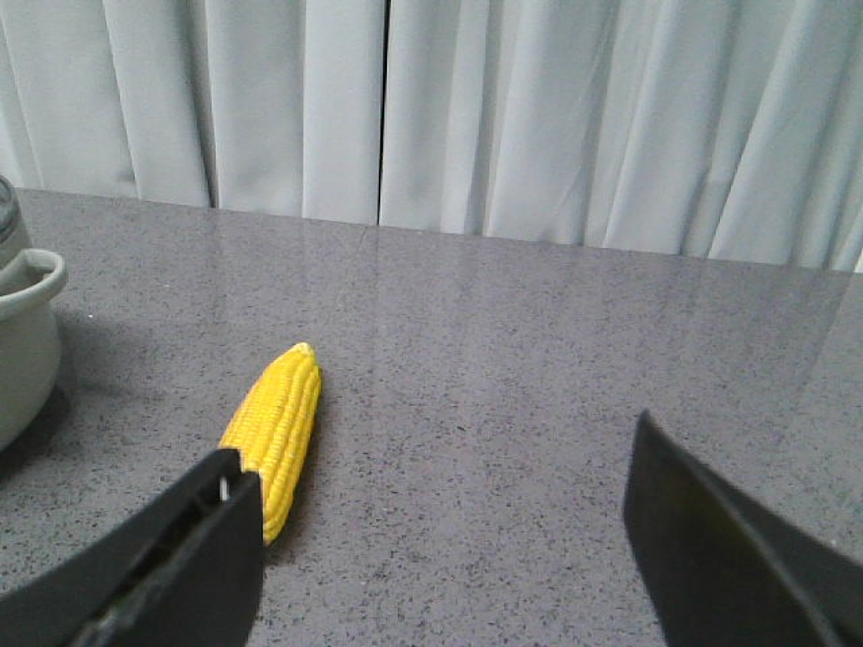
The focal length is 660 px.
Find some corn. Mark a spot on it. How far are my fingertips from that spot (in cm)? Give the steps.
Where the fingertips would meet: pixel (444, 490), depth ≈ 11.7 cm
Corn: pixel (271, 425), depth ≈ 38.4 cm
Ahead = object depth - fingertip depth = 38.4 - 11.7 = 26.7 cm
Right of the fingertips ≈ -9.3 cm
Down from the fingertips ≈ 3.6 cm
Distance = sqrt(ahead^2 + right^2 + down^2) = sqrt(26.7^2 + (-9.3)^2 + 3.6^2) = 28.5 cm
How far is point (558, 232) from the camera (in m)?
0.786
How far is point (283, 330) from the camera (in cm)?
56.6
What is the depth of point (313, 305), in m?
0.608
